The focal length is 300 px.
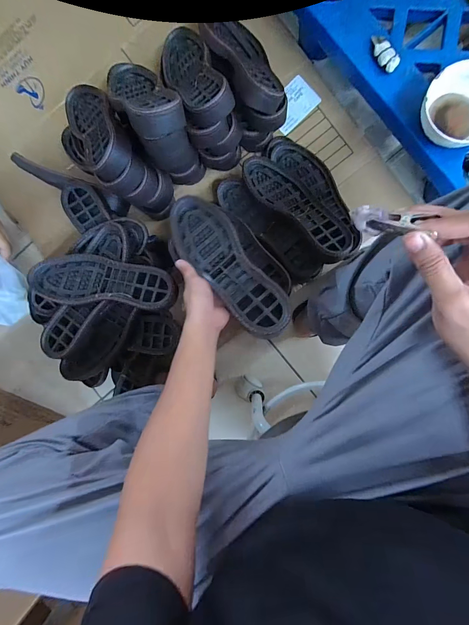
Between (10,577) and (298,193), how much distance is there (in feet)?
2.25

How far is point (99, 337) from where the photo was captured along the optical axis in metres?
0.58

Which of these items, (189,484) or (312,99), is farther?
(312,99)

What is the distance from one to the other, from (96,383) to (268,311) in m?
0.43

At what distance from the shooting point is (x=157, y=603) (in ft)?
0.66

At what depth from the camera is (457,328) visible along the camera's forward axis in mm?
215

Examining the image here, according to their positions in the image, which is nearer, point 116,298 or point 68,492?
point 68,492

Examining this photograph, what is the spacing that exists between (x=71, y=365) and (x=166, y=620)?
0.48m

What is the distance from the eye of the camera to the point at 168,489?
27.3 centimetres

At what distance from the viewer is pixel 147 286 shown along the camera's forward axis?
0.53 meters

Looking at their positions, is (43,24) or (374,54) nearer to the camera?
(374,54)

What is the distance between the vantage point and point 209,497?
0.33 meters

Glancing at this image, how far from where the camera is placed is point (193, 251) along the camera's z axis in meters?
0.48

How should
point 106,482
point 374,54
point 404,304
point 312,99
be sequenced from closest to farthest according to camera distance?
1. point 404,304
2. point 106,482
3. point 374,54
4. point 312,99

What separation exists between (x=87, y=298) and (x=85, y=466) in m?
0.30

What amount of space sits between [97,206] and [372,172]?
1.835 feet

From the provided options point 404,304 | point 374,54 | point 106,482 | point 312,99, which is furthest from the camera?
point 312,99

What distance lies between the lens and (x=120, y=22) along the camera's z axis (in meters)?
0.68

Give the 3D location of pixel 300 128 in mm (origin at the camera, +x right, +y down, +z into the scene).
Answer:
(139, -391, 642)

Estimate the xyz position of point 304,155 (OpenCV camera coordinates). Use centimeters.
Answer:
(14.2, -31.8, 61.3)

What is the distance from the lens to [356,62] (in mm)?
502

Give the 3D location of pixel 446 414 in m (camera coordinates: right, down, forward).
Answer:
(0.189, 0.091, 0.269)

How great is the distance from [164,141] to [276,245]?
10.86 inches
